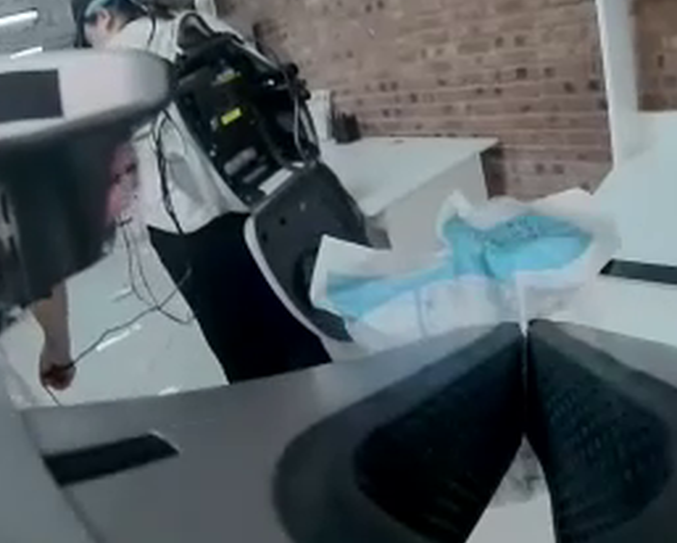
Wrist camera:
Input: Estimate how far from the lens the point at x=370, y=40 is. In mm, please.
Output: 1552mm.
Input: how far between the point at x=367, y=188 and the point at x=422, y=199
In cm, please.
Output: Approximately 17.7cm.
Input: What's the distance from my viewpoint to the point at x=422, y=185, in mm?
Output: 1139mm from the camera.
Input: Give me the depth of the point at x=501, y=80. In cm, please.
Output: The depth is 115.8cm.
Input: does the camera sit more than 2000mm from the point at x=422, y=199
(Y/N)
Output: N
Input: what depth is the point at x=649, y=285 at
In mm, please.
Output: 591mm or so.
